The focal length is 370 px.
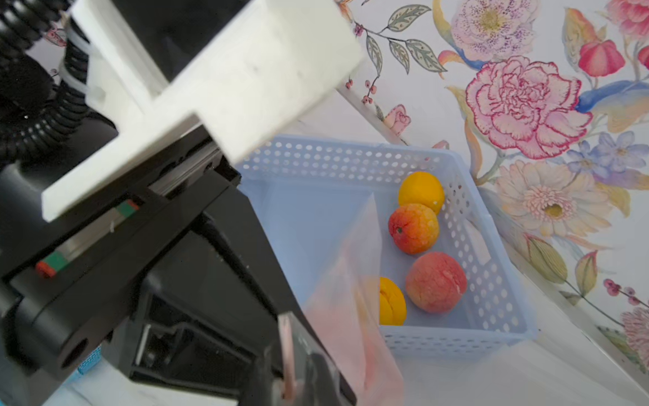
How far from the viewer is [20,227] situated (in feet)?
0.360

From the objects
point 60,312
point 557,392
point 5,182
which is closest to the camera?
point 60,312

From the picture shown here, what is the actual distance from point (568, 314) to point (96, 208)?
0.614 meters

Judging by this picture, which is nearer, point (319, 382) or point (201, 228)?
point (319, 382)

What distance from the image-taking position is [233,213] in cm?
12.6

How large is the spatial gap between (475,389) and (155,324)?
42.7 cm

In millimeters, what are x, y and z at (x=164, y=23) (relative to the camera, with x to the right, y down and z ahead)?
(-32, -33, 68)

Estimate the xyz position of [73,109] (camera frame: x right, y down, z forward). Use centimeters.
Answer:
(-7.7, -2.7, 10.5)

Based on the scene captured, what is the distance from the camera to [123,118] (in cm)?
9.2

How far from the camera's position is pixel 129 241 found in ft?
0.338

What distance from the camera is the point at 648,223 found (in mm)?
486

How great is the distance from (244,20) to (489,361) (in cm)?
49.8

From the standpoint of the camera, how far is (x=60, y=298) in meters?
0.086

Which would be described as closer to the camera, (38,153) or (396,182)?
(38,153)

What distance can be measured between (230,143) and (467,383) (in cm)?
46.0

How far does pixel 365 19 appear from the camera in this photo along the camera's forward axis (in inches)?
27.15

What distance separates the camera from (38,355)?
8.7cm

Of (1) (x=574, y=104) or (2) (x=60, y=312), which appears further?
(1) (x=574, y=104)

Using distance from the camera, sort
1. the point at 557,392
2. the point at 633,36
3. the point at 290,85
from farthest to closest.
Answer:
1. the point at 557,392
2. the point at 633,36
3. the point at 290,85

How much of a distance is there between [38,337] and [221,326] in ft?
0.145

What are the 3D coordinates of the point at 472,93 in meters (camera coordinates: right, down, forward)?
(0.223, -0.159, 0.588)

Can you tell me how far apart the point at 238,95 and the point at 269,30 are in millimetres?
13

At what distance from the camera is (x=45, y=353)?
0.085 metres
